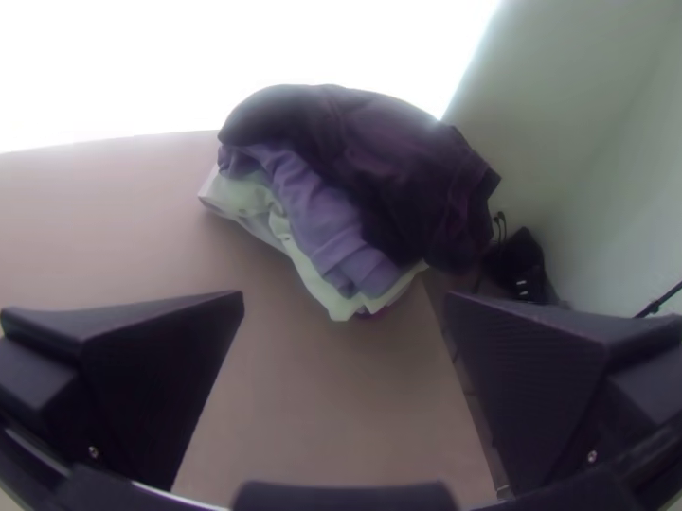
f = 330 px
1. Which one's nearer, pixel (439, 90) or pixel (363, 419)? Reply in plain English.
Of pixel (439, 90) and pixel (363, 419), the lower depth value goes to pixel (363, 419).
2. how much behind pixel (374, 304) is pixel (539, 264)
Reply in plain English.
Relative to the camera, pixel (539, 264) is deeper than pixel (374, 304) by 118.7 centimetres.
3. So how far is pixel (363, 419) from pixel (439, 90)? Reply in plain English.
The estimated distance from pixel (439, 90) to pixel (363, 419) is 78.0 centimetres.
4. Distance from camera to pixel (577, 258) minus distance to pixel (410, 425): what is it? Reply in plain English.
From the viewpoint, pixel (577, 258) is farther than pixel (410, 425) by approximately 96.3 centimetres.
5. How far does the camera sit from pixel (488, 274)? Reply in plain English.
The scene depth at pixel (488, 274) is 164.7 centimetres.
